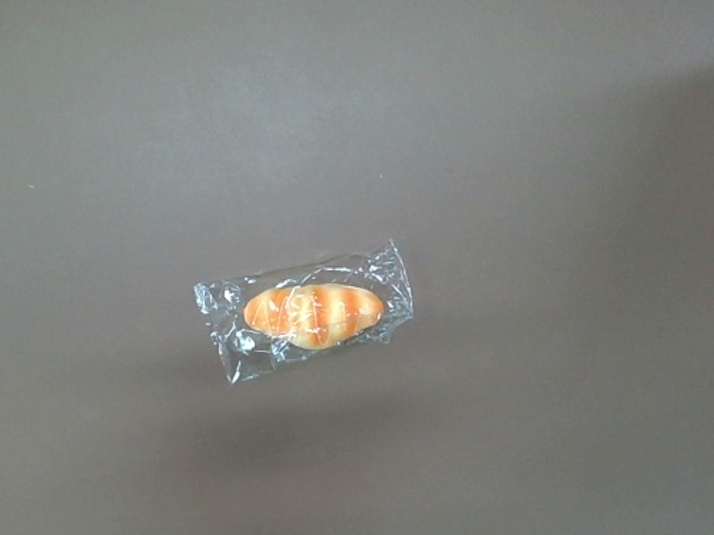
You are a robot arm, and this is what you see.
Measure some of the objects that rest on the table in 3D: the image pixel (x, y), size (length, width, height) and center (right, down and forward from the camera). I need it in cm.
- plastic wrapped bread: [261, 324], [20.1, 10.0, 2.7], [-4.6, 4.3, 53.3] cm

